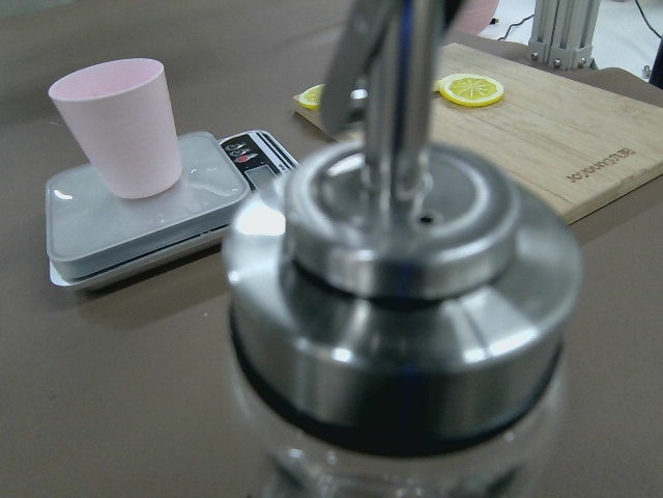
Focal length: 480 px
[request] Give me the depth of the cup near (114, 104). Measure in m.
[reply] 0.304 meters.
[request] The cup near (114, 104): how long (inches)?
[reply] 4.0 inches.
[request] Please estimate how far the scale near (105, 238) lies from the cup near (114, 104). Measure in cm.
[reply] 9.1 centimeters.
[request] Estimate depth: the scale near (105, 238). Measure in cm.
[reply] 33.1 centimeters.
